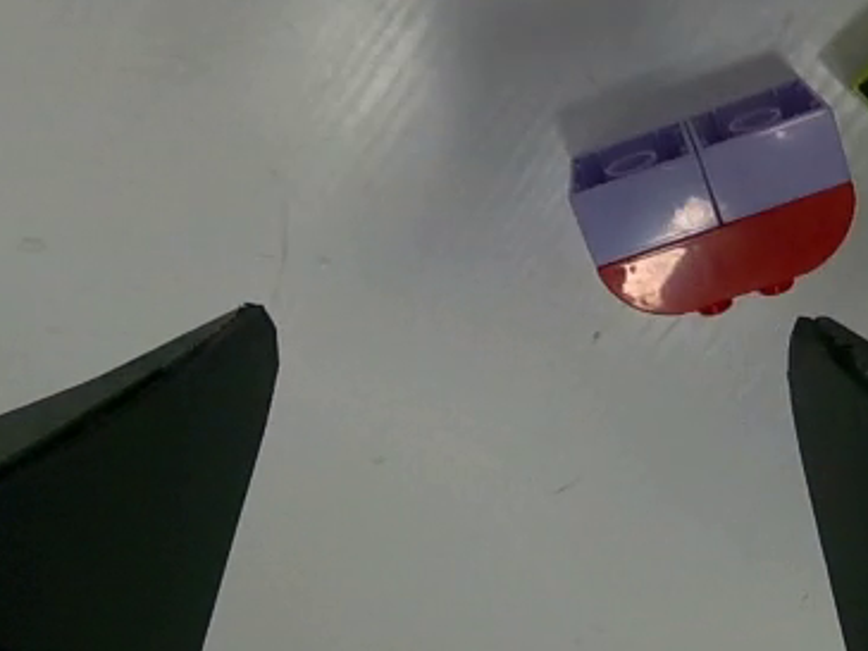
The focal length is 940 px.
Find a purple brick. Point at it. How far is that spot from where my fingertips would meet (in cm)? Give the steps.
Where the fingertips would meet: pixel (529, 334), depth ≈ 14.9 cm
Purple brick: pixel (769, 146), depth ≈ 21.6 cm
Ahead = object depth - fingertip depth = 21.6 - 14.9 = 6.7 cm
Right of the fingertips ≈ 5.3 cm
Down from the fingertips ≈ -3.5 cm
Distance = √(ahead² + right² + down²) = √(6.7² + 5.3² + (-3.5)²) = 9.2 cm
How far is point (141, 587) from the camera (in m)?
0.106
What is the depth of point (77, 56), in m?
0.244
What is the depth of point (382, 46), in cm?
24.1
